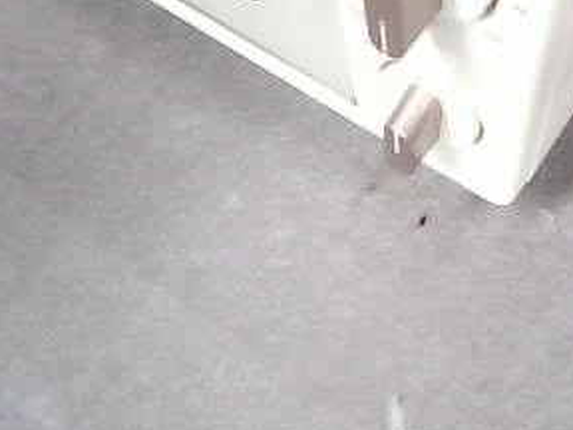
**Question:** What's the camera depth reading for pixel [24, 283], in inches? Reply in plain English.
**Answer:** Its depth is about 14.3 inches.

**Question:** Is pixel [176, 16] nearer to the point the photo was taken from than pixel [297, 353]? True or false?
**Answer:** False.

**Question:** Tell me the distance from the camera to pixel [184, 194]. Give it in inches. Reply in plain English.
**Answer:** 14.5 inches, roughly.

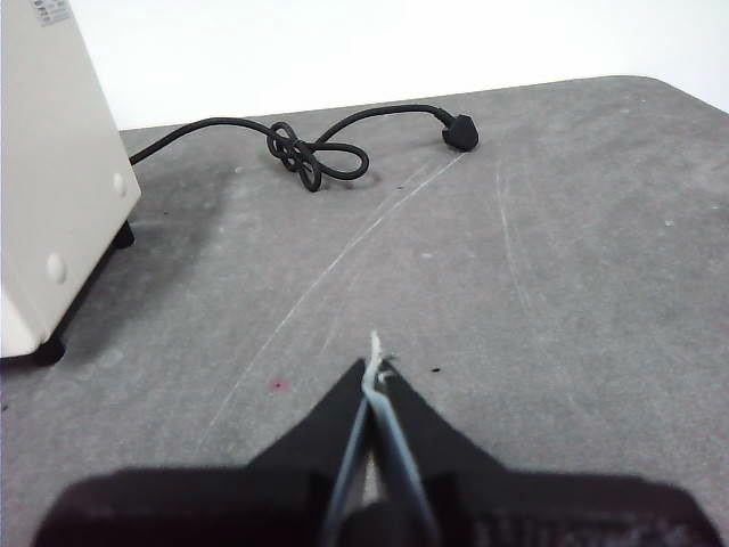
**Question:** What's the camera depth reading for pixel [509, 188], in inches? Reply in plain English.
**Answer:** Its depth is about 18.5 inches.

**Question:** Is pixel [423, 450] nearer to the point the photo was taken from than pixel [486, 39]? True or false?
**Answer:** True.

**Question:** Tell me the distance from the camera to pixel [525, 415]. Give it in inches. Reply in plain English.
**Answer:** 10.2 inches, roughly.

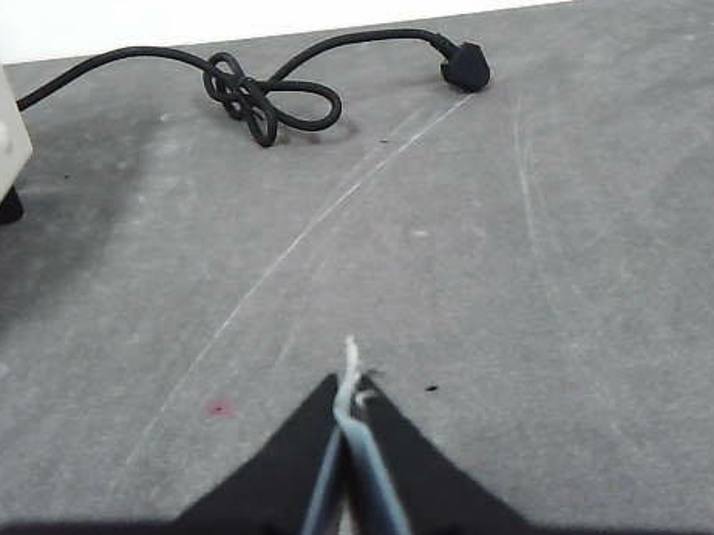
**Question:** What's the camera depth reading for pixel [503, 71], in inches? Reply in plain English.
**Answer:** Its depth is about 23.0 inches.

**Question:** Is pixel [328, 305] nearer to the point the photo was taken from than pixel [686, 192]? True or false?
**Answer:** True.

**Question:** Tell me the distance from the camera to pixel [566, 289]. Give it in inches. Reply in plain English.
**Answer:** 13.3 inches, roughly.

